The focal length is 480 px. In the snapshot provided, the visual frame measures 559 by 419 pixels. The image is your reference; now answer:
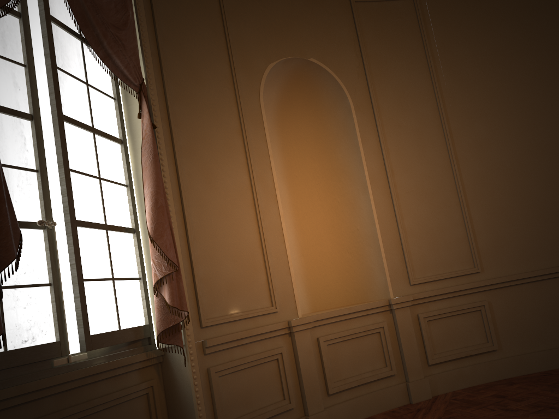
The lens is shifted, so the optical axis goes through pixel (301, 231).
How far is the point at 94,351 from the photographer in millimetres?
2726

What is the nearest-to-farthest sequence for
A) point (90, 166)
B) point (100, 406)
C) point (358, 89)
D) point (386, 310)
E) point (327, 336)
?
1. point (100, 406)
2. point (90, 166)
3. point (327, 336)
4. point (386, 310)
5. point (358, 89)

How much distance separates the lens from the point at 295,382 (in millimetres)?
3641

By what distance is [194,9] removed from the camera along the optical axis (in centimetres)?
378

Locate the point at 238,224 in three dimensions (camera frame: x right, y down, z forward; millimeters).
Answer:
(-475, -55, 3614)

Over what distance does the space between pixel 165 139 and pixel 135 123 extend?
0.26 m

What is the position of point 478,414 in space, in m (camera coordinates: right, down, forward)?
(1.26, 1.30, 3.44)

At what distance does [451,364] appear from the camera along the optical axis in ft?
14.1

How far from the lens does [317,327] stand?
3869 millimetres

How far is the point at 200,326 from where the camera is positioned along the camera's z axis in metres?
3.17

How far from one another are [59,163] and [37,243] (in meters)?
0.45

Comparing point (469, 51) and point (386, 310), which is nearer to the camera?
point (386, 310)

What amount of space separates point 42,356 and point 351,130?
3.14 m

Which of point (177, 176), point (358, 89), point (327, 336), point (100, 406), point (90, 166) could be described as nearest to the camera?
point (100, 406)

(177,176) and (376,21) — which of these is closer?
(177,176)

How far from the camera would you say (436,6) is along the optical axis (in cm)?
483

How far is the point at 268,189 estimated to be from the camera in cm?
388

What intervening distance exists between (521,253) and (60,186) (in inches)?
152

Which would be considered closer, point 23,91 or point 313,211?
point 23,91

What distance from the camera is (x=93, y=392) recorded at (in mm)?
2673

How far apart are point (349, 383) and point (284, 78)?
9.11 feet

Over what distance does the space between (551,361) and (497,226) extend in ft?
4.26

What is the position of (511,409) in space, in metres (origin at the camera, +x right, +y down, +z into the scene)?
(1.48, 1.26, 3.41)
